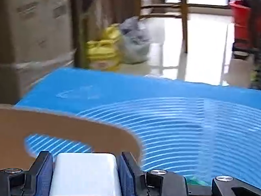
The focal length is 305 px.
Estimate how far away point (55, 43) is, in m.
1.179
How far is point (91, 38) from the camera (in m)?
1.611
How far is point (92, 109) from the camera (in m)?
0.535
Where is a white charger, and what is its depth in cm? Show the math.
Position in the image: (86, 190)
Edge pixels: (49, 193), (121, 194)
Span in pixels = sqrt((121 - 49)^2 + (194 - 193)^2) = 72 px
Actual span ≈ 2.6 cm
Depth = focal length * actual span / span in pixels = 305 * 2.6 / 72 = 11.0 cm
